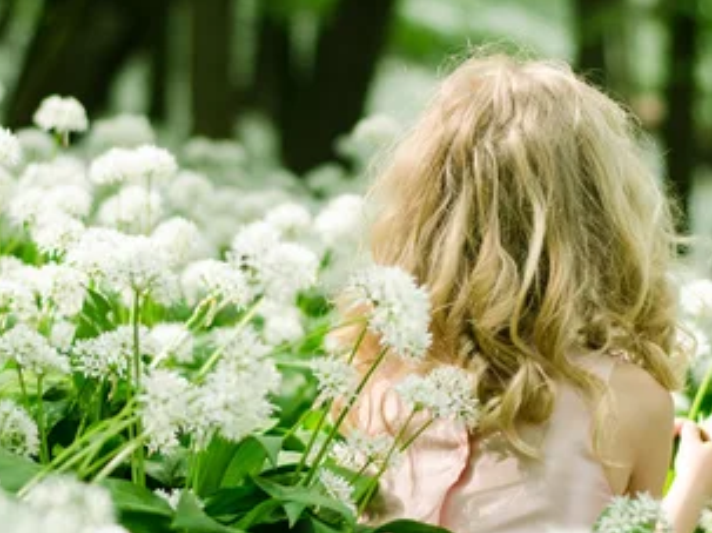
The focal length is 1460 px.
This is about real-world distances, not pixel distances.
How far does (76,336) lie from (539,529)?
3.45 feet

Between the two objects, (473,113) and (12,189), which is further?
(12,189)

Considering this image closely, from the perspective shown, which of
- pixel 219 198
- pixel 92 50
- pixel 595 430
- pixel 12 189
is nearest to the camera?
pixel 595 430

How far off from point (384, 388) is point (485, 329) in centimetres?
25

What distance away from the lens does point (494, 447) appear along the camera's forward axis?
2836mm

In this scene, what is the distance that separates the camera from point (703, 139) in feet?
62.7

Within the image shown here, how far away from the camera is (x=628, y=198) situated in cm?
307

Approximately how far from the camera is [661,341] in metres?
3.02

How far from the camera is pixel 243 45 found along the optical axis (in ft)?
54.5

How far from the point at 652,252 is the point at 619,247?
10 centimetres

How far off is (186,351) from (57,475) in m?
0.47

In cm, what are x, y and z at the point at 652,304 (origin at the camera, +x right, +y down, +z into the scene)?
(61, 8, 302)

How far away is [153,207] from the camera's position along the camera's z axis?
12.1ft

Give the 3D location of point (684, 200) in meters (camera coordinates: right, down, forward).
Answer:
(2.03, -0.41, 9.04)

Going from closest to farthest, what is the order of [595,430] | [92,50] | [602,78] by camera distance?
1. [595,430]
2. [92,50]
3. [602,78]

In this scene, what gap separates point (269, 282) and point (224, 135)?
5.59 meters

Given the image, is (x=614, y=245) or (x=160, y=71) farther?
(x=160, y=71)

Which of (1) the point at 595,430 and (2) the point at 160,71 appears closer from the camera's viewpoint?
(1) the point at 595,430

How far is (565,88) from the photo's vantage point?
3056 mm

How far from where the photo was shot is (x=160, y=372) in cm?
230

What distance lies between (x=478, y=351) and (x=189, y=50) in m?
5.45

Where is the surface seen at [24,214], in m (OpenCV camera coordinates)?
(-0.74, -0.12, 3.24)

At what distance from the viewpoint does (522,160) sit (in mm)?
2946
